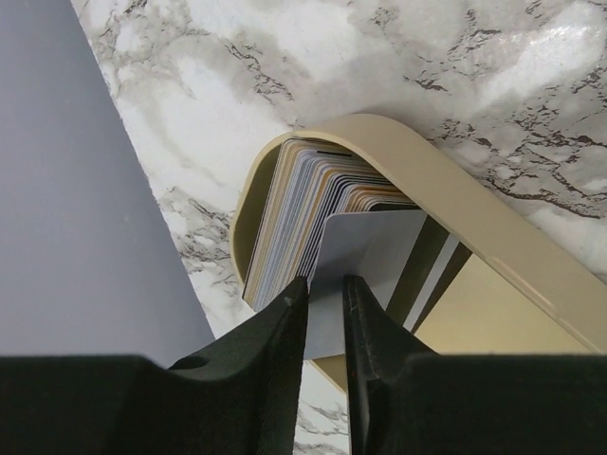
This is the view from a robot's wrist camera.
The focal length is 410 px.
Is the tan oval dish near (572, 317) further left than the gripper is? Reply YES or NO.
NO.
